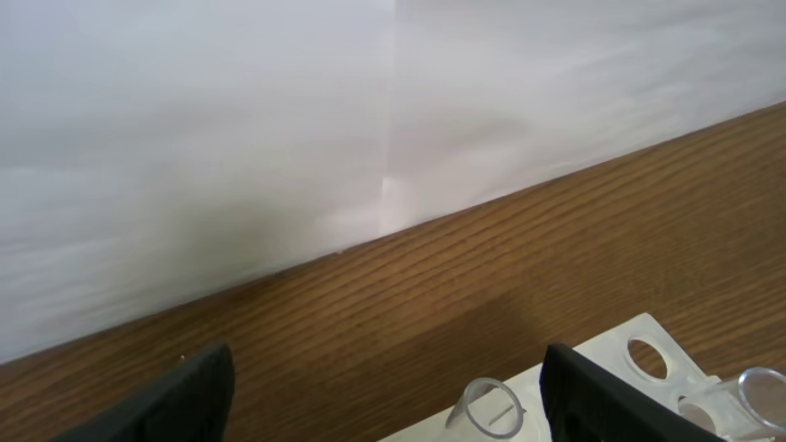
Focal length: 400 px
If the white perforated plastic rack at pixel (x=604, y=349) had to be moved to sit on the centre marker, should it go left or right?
Left
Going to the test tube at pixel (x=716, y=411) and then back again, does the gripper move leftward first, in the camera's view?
No
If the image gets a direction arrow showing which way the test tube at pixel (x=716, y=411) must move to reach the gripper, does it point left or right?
Left
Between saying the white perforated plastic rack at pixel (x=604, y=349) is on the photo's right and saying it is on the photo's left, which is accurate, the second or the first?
The first
